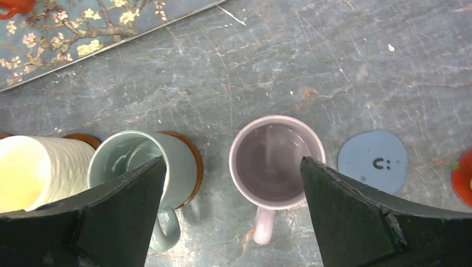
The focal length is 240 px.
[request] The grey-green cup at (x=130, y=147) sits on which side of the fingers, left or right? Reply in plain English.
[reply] Relative to the end effector, the grey-green cup at (x=130, y=147) falls on the left.
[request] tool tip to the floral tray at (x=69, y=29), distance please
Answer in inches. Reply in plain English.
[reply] The Euclidean distance from the gripper fingertips to the floral tray is 15.4 inches.
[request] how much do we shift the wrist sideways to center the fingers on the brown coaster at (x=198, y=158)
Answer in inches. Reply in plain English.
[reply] The off-center distance of the brown coaster at (x=198, y=158) from the gripper centerline is 1.8 inches to the left.
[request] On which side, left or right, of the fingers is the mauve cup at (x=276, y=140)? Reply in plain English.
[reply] The side of the gripper that the mauve cup at (x=276, y=140) is on is the right.
